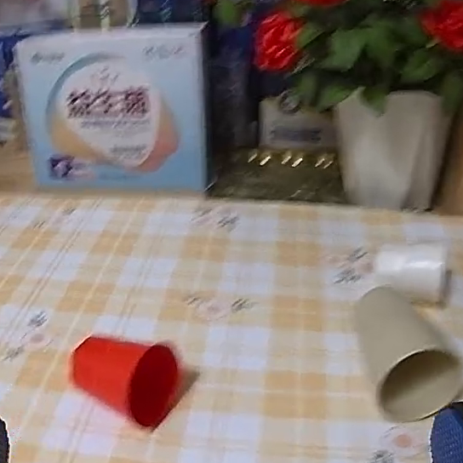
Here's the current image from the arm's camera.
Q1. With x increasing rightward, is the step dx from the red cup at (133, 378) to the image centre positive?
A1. Yes

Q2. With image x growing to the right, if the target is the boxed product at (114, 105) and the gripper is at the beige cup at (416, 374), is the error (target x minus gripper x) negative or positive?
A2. Negative

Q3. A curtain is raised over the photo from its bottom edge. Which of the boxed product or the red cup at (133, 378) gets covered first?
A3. The red cup

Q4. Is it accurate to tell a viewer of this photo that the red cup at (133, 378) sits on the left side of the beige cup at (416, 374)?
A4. Yes

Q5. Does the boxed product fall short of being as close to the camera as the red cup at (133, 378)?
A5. Yes

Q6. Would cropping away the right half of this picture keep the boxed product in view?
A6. Yes

